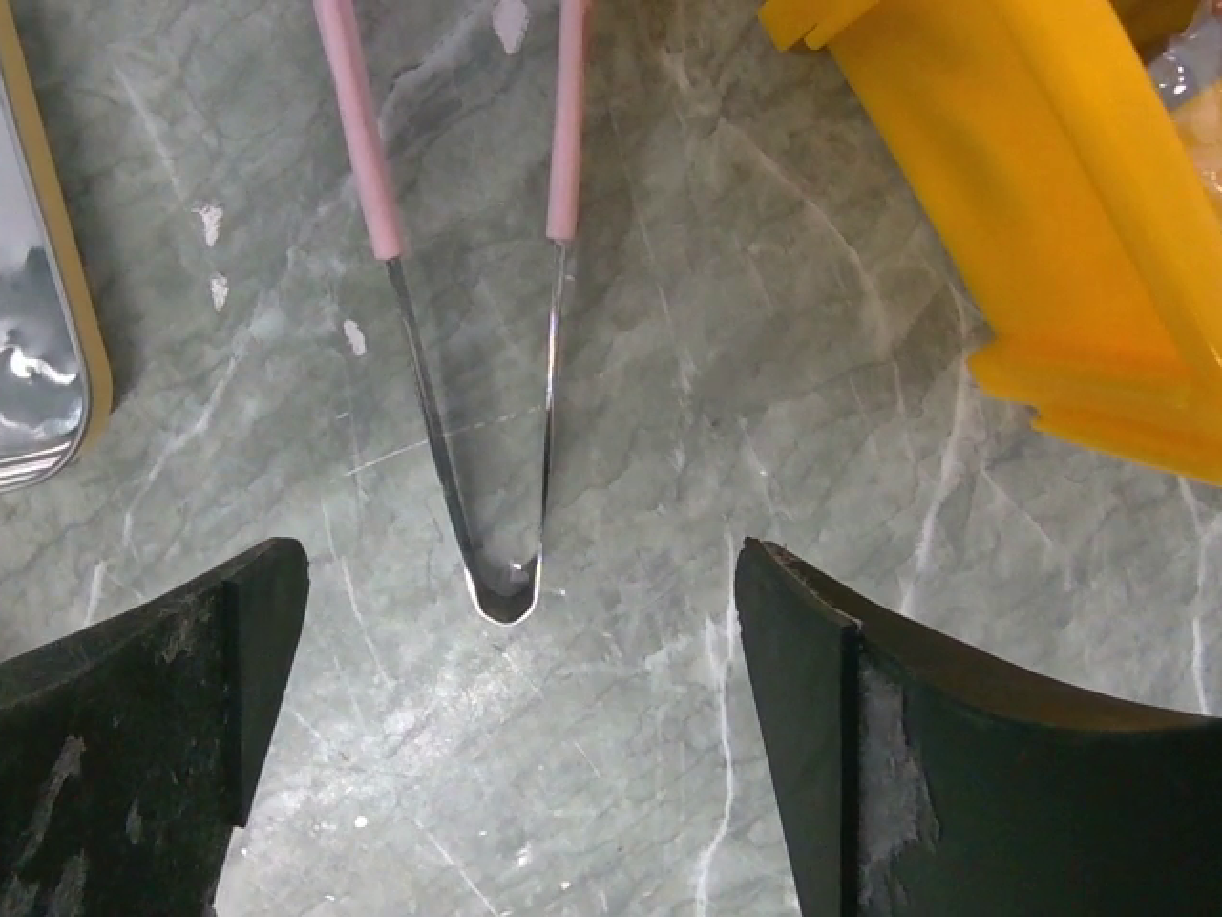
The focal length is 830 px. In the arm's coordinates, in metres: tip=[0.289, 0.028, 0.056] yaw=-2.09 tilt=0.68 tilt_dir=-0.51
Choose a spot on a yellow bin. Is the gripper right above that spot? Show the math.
Yellow bin: at (1152, 363)
Where the gripper would land: (531, 494)
Offset right in the picture ≈ 0.102 m
Offset up in the picture ≈ 0.035 m
Picture right, in the arm's axes = (cos(yaw), sin(yaw)) = (cos(-2.09), sin(-2.09)) = (-0.496, -0.868)
Picture up, in the arm's axes = (-sin(yaw), cos(yaw)) = (0.868, -0.496)
Move = offset right · picture right + offset up · picture up = 0.102 · (-0.496, -0.868) + 0.035 · (0.868, -0.496) = (-0.020, -0.106) m
Goal = tip + move = (0.289, 0.028) + (-0.020, -0.106) = (0.269, -0.078) m
Length of the move = √((-0.020)² + (-0.106)²) = 0.108 m
Lined up (within 0.02 m)? 0.108 ≥ 0.02, so no
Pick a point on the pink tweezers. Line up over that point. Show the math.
Pink tweezers: at (505, 587)
Where the gripper would land: (531, 494)
Offset right in the picture ≈ -0.006 m
Offset up in the picture ≈ -0.023 m
Picture right, in the arm's axes = (cos(yaw), sin(yaw)) = (cos(-2.09), sin(-2.09)) = (-0.496, -0.868)
Picture up, in the arm's axes = (-sin(yaw), cos(yaw)) = (0.868, -0.496)
Move = offset right · picture right + offset up · picture up = -0.006 · (-0.496, -0.868) + (-0.023) · (0.868, -0.496) = (-0.017, 0.017) m
Goal = tip + move = (0.289, 0.028) + (-0.017, 0.017) = (0.272, 0.045) m
Length of the move = √((-0.017)² + 0.017²) = 0.024 m
Lined up before moving (within 0.02 m)? 0.024 ≥ 0.02, so no
